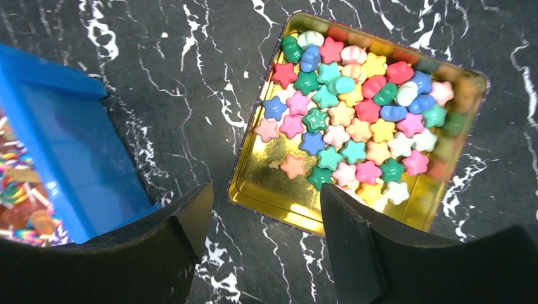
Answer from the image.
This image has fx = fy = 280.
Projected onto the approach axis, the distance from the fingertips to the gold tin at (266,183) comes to 0.073 m.
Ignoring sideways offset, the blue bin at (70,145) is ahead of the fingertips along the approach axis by 0.054 m.
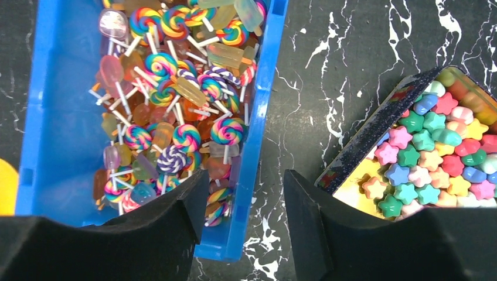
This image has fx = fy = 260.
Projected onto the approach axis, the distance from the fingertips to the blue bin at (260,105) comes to 0.041 m.
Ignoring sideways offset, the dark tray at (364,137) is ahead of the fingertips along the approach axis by 0.082 m.
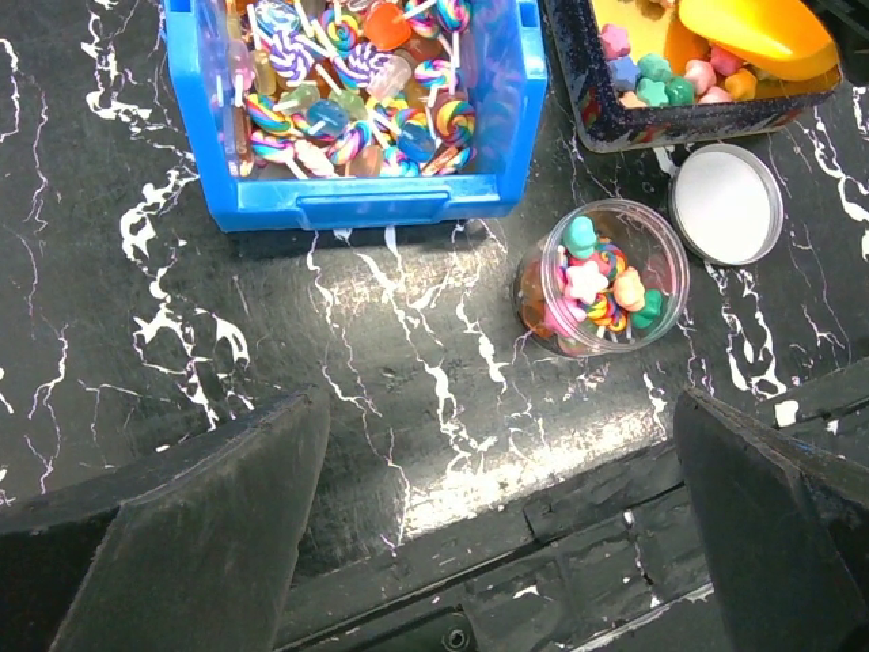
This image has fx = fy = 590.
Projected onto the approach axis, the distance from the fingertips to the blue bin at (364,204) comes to 0.153 m.
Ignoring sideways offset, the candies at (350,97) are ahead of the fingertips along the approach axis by 0.212 m.
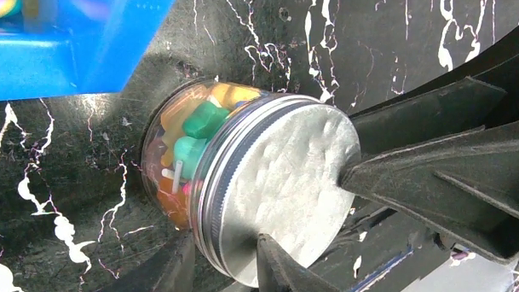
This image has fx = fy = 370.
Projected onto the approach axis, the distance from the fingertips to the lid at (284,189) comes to 0.013 m.
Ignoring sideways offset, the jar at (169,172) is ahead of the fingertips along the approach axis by 0.024 m.
